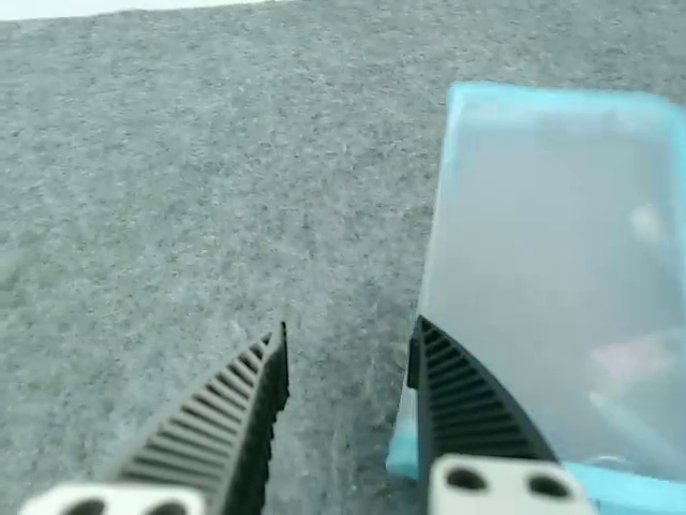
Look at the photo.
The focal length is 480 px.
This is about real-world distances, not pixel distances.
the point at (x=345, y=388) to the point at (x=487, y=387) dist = 10.8 centimeters
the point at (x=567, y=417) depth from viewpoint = 18.7 centimeters
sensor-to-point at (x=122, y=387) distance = 20.4 centimeters
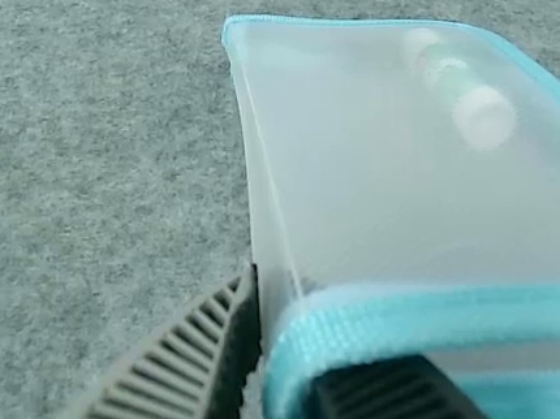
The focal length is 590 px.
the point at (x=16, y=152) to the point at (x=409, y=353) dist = 19.4 centimeters
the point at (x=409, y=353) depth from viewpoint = 9.9 centimeters
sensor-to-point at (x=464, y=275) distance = 18.3 centimeters
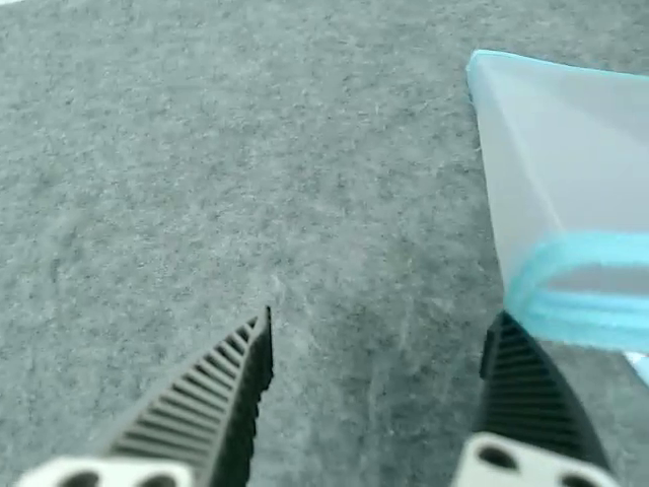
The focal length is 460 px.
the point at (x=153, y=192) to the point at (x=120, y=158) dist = 3.2 centimeters
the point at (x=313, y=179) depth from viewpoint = 23.5 centimeters
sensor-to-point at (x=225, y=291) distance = 21.4 centimeters
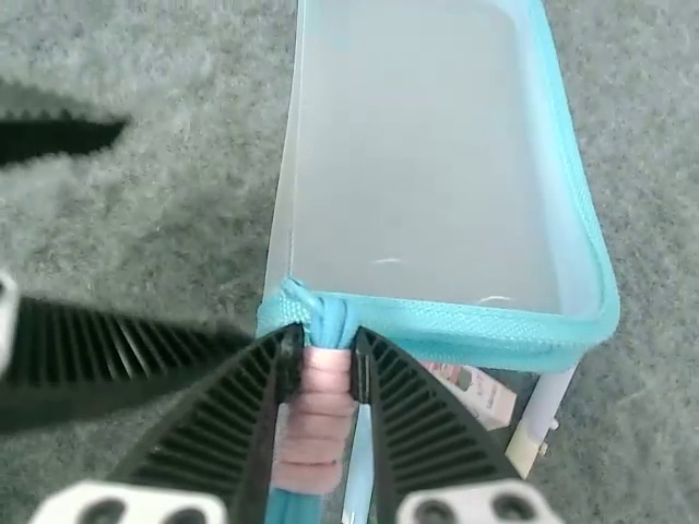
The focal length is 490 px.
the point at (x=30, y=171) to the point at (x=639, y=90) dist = 31.4 centimeters
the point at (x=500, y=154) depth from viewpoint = 25.5 centimeters
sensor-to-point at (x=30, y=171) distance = 22.7 centimeters
